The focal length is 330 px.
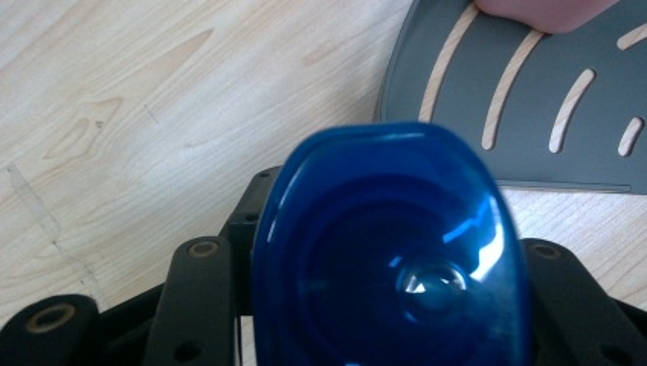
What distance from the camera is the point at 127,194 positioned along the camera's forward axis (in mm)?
207

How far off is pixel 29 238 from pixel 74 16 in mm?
145

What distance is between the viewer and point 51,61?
21.2 centimetres

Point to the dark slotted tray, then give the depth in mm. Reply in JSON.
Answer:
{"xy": [534, 99], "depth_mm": 201}

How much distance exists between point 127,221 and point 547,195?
259mm

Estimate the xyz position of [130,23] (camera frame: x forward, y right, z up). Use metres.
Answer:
(0.211, -0.124, 0.103)

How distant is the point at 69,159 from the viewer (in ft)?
0.685

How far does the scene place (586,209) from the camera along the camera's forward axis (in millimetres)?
199

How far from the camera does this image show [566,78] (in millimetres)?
201

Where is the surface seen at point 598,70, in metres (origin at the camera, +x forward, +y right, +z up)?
(0.201, 0.168, 0.069)

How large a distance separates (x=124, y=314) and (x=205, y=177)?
0.481 feet

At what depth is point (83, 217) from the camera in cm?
20.7

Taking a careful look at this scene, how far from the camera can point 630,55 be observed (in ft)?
0.658

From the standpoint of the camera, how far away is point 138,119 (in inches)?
8.21

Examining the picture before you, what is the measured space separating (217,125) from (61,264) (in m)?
0.131
